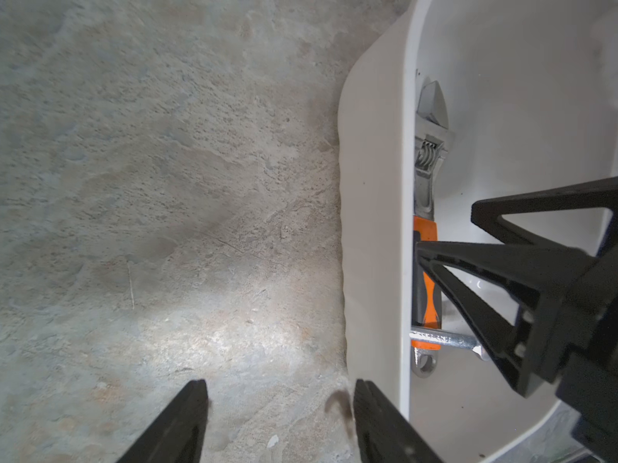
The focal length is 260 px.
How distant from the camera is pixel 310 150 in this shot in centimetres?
15.4

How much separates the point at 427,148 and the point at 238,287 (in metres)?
0.15

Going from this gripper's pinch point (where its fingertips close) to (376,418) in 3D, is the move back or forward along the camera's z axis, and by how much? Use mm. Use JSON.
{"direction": "back", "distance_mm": 21}

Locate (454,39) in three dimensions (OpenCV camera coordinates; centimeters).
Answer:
(9.4, -11.8, 18.2)

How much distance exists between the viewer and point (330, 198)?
0.540ft

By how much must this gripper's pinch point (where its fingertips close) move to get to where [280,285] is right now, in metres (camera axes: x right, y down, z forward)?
(-0.010, -0.021, 0.064)

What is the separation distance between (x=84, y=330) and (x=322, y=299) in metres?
0.13

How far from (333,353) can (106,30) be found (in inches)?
8.11

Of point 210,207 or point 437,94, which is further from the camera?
point 437,94

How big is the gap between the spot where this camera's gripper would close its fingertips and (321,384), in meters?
0.10

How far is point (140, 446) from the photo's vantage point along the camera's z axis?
0.189 feet

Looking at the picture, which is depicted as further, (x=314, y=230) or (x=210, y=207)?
(x=314, y=230)

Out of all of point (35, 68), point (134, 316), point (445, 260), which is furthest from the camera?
point (445, 260)

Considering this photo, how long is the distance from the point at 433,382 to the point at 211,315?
6.93 inches

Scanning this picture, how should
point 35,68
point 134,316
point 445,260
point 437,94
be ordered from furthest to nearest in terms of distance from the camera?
1. point 437,94
2. point 445,260
3. point 134,316
4. point 35,68

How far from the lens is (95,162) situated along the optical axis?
109 millimetres

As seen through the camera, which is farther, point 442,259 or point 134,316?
point 442,259

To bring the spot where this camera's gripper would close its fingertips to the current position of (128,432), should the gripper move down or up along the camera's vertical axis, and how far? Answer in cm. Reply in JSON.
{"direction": "down", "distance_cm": 5.0}

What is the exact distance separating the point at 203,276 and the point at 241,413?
8.7 centimetres

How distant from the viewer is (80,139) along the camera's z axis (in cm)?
10.5

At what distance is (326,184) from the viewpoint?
162 mm

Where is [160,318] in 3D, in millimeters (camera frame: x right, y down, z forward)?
(-79, 43, 130)

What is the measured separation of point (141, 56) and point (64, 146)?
0.05 metres

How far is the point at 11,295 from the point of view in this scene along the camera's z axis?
0.330 ft

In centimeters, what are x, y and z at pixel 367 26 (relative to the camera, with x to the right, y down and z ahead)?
(3.4, -11.3, 15.9)

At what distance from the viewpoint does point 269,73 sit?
0.452 feet

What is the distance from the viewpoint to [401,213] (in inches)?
4.11
